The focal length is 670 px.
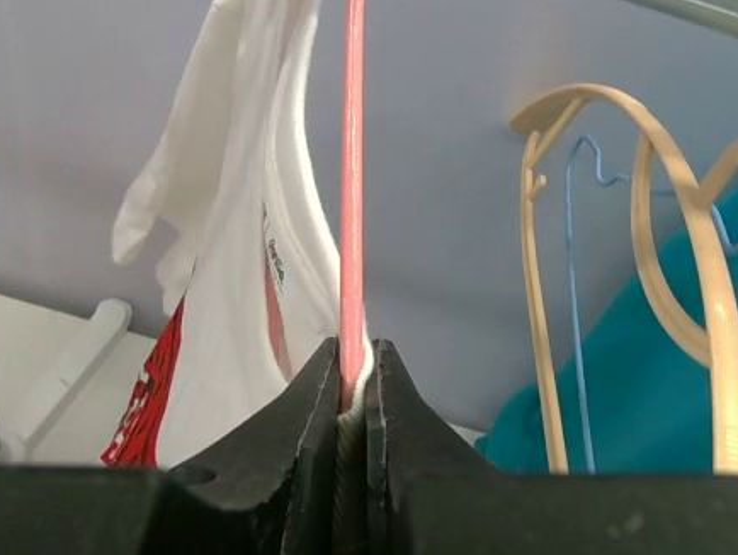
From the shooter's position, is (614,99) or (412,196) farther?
(412,196)

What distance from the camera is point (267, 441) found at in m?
0.09

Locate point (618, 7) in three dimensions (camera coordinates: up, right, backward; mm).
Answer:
(162, 150, -395)

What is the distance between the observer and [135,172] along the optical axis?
54.4cm

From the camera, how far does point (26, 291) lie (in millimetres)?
659

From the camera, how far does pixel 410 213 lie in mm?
530

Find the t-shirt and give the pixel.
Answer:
(237,220)

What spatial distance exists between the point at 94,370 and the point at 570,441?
0.42 meters

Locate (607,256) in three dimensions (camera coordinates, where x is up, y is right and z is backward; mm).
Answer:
(17, 190, -523)

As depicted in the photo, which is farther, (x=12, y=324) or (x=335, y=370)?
(x=12, y=324)

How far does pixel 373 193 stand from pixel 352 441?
42.5cm

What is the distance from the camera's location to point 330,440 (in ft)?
0.33

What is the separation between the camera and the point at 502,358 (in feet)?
2.04

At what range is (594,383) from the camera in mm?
500

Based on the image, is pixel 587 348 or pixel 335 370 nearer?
pixel 335 370

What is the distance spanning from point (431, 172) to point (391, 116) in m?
0.05

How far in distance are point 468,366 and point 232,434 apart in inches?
22.20

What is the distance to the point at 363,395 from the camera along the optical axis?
0.11 metres
